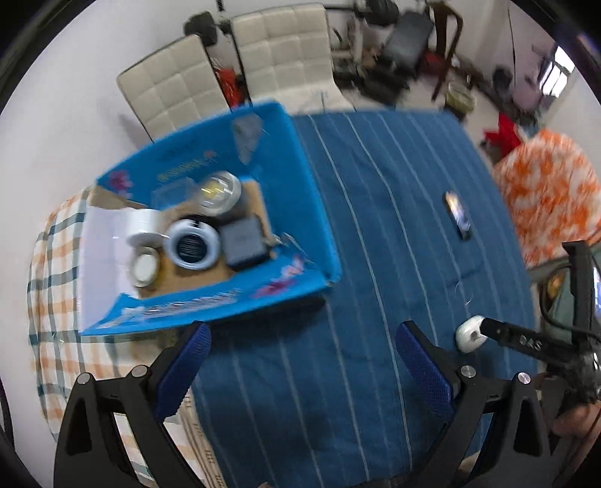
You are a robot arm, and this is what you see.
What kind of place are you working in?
It looks like a cluttered indoor room with white walls.
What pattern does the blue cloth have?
Thin pale stripes
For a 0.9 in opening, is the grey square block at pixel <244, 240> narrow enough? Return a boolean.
false
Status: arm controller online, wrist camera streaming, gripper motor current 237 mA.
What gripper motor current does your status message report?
237 mA
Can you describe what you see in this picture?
I see an open box holding several small containers on a cloth-covered surface, with my gripper's jaws at the bottom, another gripper reaching in at the right, and chairs and exercise equipment in the background.
